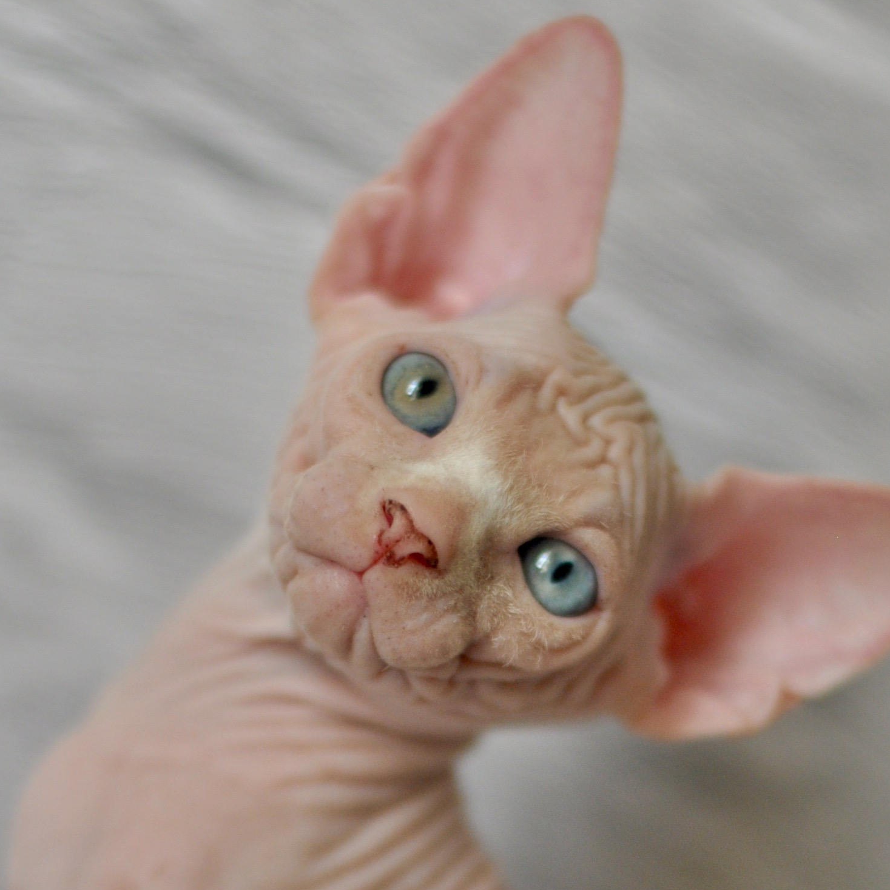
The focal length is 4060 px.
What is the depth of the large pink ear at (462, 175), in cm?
60.2
